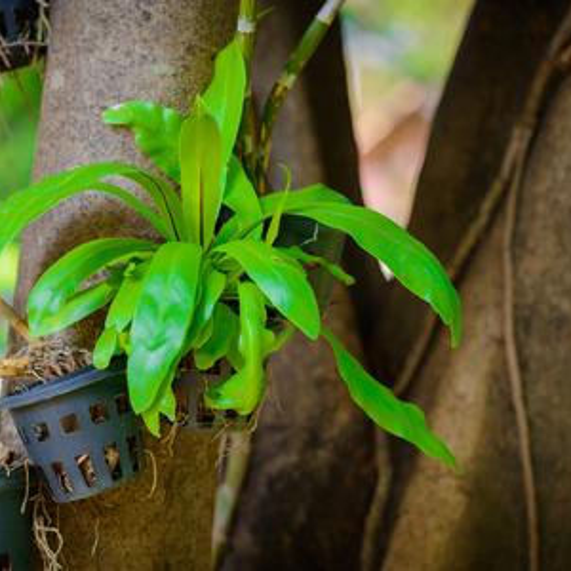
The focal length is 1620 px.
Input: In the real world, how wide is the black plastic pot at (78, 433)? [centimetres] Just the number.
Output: 8.7
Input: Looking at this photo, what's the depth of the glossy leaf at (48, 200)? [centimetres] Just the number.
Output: 106.1
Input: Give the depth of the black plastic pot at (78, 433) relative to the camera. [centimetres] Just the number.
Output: 107.9
